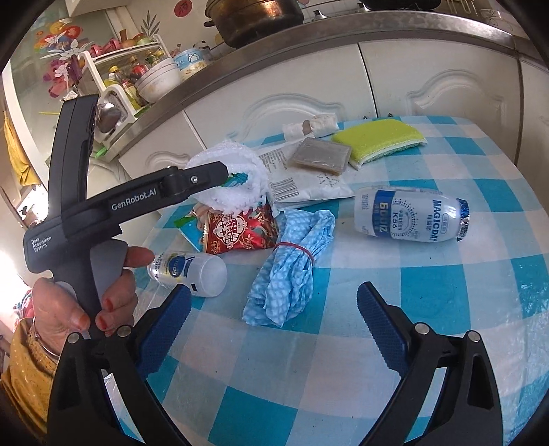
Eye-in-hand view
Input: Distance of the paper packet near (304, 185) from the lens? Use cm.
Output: 21.9 centimeters
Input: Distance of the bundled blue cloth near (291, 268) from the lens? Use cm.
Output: 13.9 centimeters
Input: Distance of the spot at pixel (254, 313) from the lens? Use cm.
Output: 13.3 centimeters
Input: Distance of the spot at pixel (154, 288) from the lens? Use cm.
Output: 22.8 centimeters
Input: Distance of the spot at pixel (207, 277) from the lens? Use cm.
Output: 16.8 centimeters
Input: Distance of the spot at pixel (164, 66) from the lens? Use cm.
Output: 36.9 centimeters
